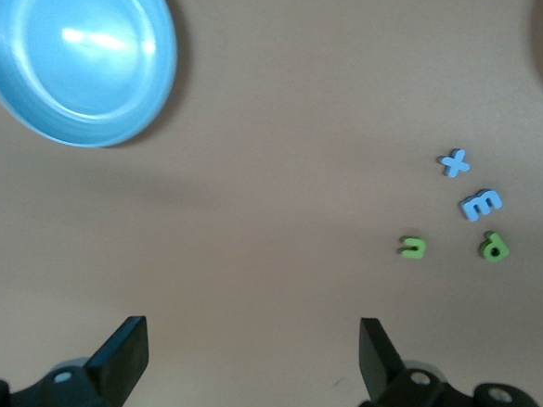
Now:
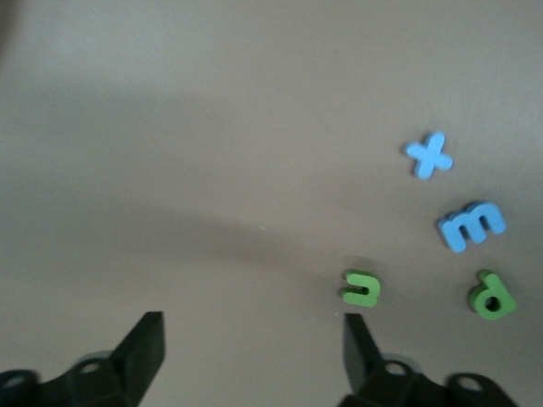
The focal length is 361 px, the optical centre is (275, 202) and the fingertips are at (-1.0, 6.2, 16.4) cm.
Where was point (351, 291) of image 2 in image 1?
[406, 249]
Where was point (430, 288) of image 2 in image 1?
[455, 244]
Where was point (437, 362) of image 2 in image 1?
[460, 292]
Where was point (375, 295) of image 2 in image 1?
[422, 250]
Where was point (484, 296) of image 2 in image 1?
[490, 247]
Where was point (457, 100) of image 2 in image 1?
[471, 128]
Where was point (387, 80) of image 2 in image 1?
[428, 117]
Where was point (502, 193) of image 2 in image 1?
[500, 183]
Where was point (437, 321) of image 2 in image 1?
[460, 265]
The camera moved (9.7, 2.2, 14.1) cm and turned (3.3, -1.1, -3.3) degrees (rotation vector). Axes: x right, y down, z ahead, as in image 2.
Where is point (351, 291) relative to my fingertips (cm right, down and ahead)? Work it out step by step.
In image 1: (406, 249)
Lens distortion: small
Without the rotation = (406, 249) rotated by (-3.3, 1.1, 3.3) degrees = (412, 279)
Parallax in x = 412 - 351 = 61 px
Pixels from centre = 412 - 275 = 137 px
Depth = (focal length * move right - pixels from centre * move ahead) / parallax = (361 * 9.7 - 137 * 14.1) / 61 = (3501.7 - 1931.7) / 61 = 1570 / 61 = 25.7 cm
Right of the camera = (x - centre x) * depth / focal length = (351 - 275) * 25.7 / 361 = 5.4 cm
Down from the camera = (y - centre y) * depth / focal length = (291 - 202) * 25.7 / 361 = 6.3 cm
From the fingertips = (right, down, depth) - fingertips = (5.4, 6.3, 25.7) - (-1.0, 6.2, 16.4) = (6.4, 0.1, 9.3) cm
If I closed now, would that point be between the fingertips? no
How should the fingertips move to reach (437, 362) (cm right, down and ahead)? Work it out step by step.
In image 1: (460, 292)
Lens distortion: small
Without the rotation = (460, 292) rotated by (-3.3, 1.1, 3.3) degrees = (466, 327)
Parallax in y = 327 - 362 = -35 px
Pixels from centre = 327 - 202 = 125 px
Depth = (focal length * move down - pixels from centre * move ahead) / parallax = (361 * 2.2 - 125 * 14.1) / (-35) = (794.2 - 1762.5) / (-35) = -968.3 / (-35) = 27.7 cm
Right of the camera: about 12.5 cm
Down from the camera: about 12.4 cm
From the fingertips = (right, down, depth) - fingertips = (12.5, 12.4, 27.7) - (-1.0, 6.2, 16.4) = (13.5, 6.2, 11.3) cm
If I closed now, would that point be between the fingertips? no
